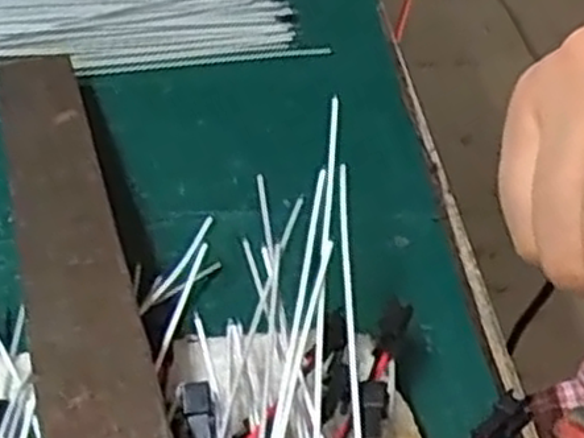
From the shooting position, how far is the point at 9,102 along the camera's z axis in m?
0.33

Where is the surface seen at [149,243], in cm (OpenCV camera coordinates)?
(-4.9, 0.8, 31.3)

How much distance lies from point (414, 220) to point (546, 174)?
0.445 feet

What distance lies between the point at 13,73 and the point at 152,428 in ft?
0.63

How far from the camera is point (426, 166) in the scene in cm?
36.8

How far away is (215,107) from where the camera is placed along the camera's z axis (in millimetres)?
369

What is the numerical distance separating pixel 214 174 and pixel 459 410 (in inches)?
4.95

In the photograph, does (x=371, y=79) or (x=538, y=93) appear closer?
(x=538, y=93)

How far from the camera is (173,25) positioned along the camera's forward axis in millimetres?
398

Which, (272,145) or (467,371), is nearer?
(467,371)

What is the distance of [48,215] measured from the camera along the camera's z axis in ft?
0.91

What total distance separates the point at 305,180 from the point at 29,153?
9.7 centimetres

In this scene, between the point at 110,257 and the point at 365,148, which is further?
the point at 365,148

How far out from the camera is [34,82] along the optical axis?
0.35 meters

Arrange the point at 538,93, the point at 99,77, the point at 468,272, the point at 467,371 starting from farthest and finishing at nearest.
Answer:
the point at 99,77, the point at 468,272, the point at 467,371, the point at 538,93

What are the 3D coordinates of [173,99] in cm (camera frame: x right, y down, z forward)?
(-4.8, -4.8, 37.0)

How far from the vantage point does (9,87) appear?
342mm

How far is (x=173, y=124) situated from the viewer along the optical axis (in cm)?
35.7

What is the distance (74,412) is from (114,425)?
0.035 ft

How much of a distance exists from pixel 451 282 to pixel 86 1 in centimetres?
20.6

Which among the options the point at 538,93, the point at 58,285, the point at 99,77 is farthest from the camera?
the point at 99,77

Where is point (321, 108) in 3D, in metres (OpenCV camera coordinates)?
(0.011, -0.044, 0.367)

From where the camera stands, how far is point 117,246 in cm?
26.5
